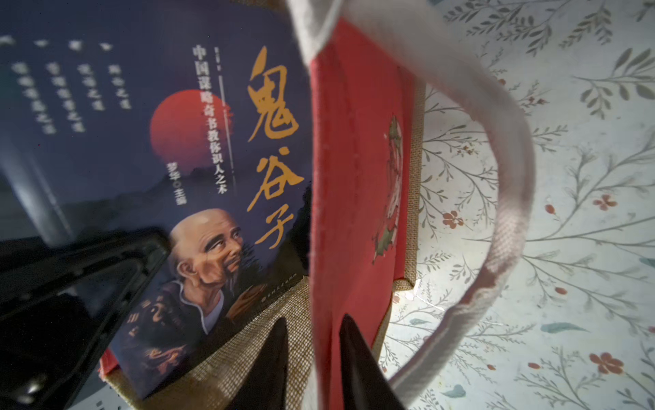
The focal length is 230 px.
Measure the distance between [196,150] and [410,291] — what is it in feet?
0.901

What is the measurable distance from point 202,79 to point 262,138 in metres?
0.038

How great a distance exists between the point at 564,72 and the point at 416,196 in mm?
153

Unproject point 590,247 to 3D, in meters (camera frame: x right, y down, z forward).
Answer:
(0.237, 0.038, 0.199)

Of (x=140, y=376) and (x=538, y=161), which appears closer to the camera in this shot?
(x=140, y=376)

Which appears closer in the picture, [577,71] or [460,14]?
[577,71]

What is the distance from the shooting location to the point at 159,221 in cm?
10.9

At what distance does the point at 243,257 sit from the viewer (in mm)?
148

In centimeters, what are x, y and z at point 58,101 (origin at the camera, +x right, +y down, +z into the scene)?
(-8.4, -3.0, 7.4)

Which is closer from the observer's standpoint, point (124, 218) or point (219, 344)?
point (124, 218)

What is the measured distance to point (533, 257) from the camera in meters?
0.219

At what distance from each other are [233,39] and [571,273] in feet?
1.025

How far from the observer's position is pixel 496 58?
0.215 metres

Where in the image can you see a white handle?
(514,178)

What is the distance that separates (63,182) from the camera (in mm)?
83

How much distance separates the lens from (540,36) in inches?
7.82

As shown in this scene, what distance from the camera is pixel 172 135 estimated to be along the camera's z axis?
3.90 inches

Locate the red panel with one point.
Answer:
[357, 178]

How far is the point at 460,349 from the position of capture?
261 mm
